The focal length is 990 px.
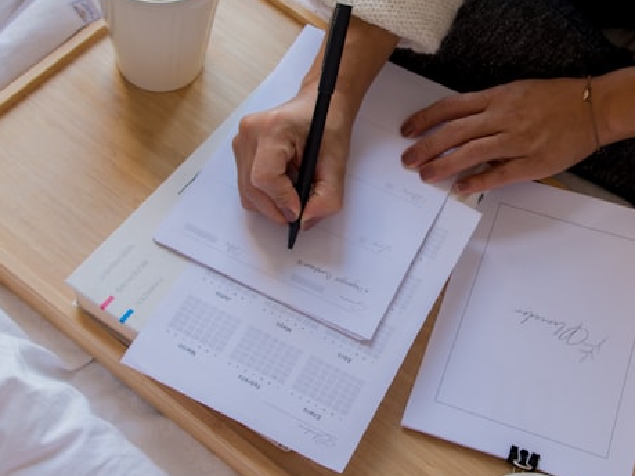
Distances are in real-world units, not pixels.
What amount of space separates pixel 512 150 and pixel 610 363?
0.19 m

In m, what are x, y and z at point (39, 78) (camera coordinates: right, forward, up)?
(-0.24, 0.90, 0.14)

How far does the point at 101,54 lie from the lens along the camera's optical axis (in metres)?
0.91

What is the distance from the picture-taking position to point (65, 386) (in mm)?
766

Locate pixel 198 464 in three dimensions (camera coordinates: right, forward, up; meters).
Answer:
(-0.09, 0.77, -0.17)

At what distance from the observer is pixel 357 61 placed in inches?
31.8

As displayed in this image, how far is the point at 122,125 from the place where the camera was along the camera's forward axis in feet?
2.87

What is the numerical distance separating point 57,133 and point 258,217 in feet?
0.68

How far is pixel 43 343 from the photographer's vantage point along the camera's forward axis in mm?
816

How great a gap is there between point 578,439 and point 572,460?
0.02 metres

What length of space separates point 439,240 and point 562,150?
0.13 metres

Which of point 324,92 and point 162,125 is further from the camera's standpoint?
point 162,125

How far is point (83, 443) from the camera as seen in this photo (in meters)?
0.74

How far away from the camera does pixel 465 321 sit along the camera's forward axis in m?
0.77

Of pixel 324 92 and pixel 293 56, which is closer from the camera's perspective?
pixel 324 92

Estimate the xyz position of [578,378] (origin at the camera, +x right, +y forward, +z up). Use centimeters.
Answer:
(20, 75, -11)

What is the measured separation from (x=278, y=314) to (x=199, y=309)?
0.06 meters

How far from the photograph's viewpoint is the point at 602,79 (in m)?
0.81

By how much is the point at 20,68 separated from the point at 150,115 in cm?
13

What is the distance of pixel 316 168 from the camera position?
76cm
